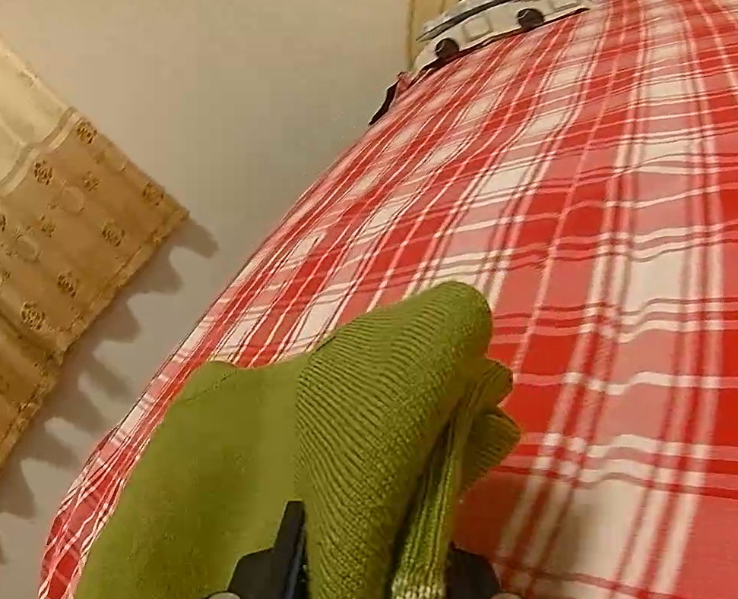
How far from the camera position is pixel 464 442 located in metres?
0.102

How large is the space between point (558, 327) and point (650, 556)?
0.496ft

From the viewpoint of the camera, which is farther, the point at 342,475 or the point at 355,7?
the point at 355,7

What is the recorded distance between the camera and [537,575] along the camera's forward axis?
16.3cm

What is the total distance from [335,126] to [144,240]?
1.060 m

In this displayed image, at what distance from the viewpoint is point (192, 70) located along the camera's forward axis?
1.645 m

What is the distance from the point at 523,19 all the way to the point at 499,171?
0.933 metres

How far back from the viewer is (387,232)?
513 millimetres

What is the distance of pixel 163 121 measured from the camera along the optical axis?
1.553 metres

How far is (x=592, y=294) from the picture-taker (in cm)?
26.9

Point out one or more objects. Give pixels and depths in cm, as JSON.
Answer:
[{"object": "bed", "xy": [685, 379], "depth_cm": 18.9}, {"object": "bunched green garment", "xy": [356, 420], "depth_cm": 10.2}]

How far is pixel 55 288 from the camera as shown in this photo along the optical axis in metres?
1.225

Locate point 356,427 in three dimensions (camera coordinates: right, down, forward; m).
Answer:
(-0.003, 0.028, 0.100)

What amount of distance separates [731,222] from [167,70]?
189.0cm

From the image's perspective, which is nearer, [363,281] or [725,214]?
[725,214]

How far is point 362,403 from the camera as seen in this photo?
0.341 feet

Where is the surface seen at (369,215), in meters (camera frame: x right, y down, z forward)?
(0.001, -0.111, 0.606)

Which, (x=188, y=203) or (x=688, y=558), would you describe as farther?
(x=188, y=203)
